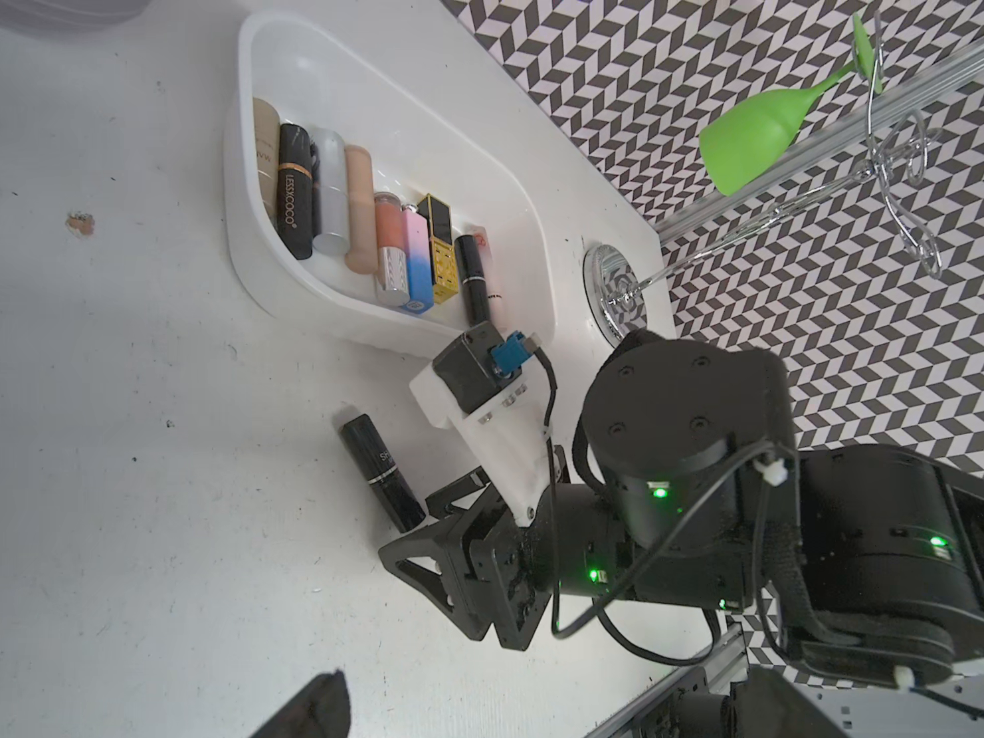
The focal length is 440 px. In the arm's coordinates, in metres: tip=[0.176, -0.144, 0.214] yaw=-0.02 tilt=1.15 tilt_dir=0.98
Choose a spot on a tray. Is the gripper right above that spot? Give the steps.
Tray: at (400, 124)
Spot straight below the gripper: (199, 655)
Offset right in the picture ≈ 0.028 m
Offset up in the picture ≈ 0.336 m
Picture right, in the arm's axes = (cos(yaw), sin(yaw)) = (cos(-0.02), sin(-0.02)) = (1.000, -0.020)
Picture up, in the arm's axes = (-sin(yaw), cos(yaw)) = (0.020, 1.000)
Move = offset right × picture right + offset up × picture up = 0.028 × (1.000, -0.020) + 0.336 × (0.020, 1.000) = (0.035, 0.335) m
Target = tip + move = (0.176, -0.144) + (0.035, 0.335) = (0.211, 0.191) m
Length of the move = √(0.035² + 0.335²) = 0.337 m
Lined up (within 0.02 m)? 0.337 ≥ 0.02, so no
